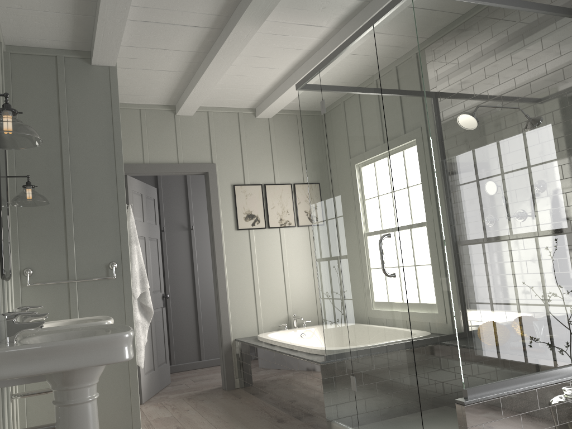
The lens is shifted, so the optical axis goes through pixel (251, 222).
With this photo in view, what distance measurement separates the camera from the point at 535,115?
252 centimetres

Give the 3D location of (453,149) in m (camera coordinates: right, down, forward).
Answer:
(0.94, -0.34, 2.29)

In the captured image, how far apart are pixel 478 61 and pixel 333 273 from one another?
4.73 ft

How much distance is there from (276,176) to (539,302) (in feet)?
10.3

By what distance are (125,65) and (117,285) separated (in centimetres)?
173

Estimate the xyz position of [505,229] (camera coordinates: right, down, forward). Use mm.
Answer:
(1206, 36, 2345)

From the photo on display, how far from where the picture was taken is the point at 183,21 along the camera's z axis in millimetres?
3290

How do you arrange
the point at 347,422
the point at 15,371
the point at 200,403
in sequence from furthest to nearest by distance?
the point at 200,403, the point at 347,422, the point at 15,371

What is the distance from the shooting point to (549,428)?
223 centimetres

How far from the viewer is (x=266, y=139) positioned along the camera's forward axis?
5.18m

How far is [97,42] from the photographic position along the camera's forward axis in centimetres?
326

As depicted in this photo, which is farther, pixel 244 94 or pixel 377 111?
pixel 244 94

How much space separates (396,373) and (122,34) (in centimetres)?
263

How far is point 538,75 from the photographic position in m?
2.57

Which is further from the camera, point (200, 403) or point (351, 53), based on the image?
point (200, 403)

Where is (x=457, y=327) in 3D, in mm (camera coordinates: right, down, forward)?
(903, 463, 2167)

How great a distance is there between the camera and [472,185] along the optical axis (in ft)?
7.57

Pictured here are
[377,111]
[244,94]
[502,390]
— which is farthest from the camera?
[244,94]

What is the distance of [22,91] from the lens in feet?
11.2

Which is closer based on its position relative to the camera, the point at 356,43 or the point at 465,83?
the point at 465,83

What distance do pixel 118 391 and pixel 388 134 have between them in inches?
95.6

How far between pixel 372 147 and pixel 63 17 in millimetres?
2086

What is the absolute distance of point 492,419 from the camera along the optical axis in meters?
2.12
